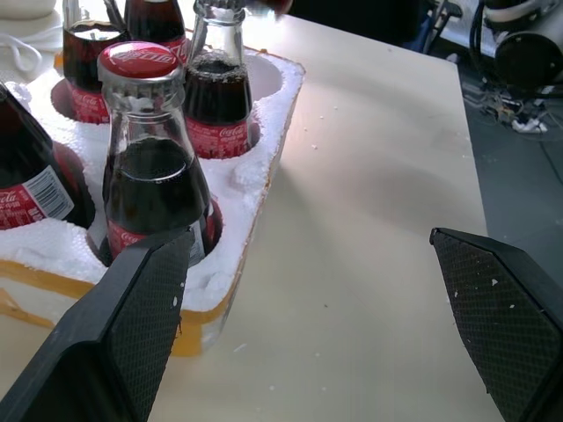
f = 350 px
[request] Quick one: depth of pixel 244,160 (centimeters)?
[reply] 22.1 centimeters
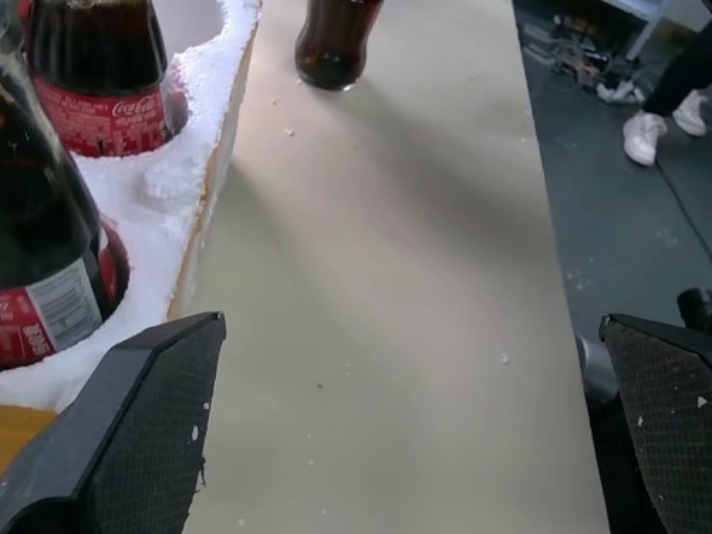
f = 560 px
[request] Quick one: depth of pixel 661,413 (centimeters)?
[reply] 8.2 centimeters
